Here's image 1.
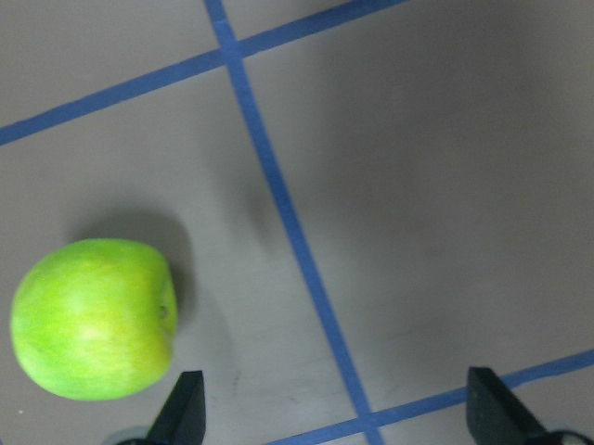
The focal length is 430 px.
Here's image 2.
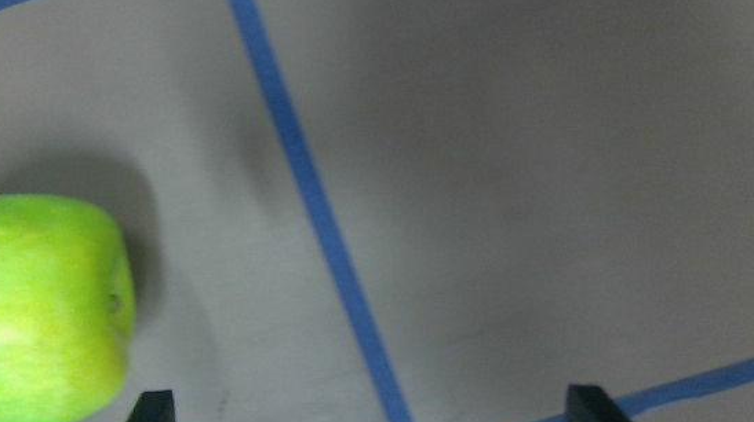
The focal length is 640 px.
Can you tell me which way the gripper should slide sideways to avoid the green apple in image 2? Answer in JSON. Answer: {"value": "right"}
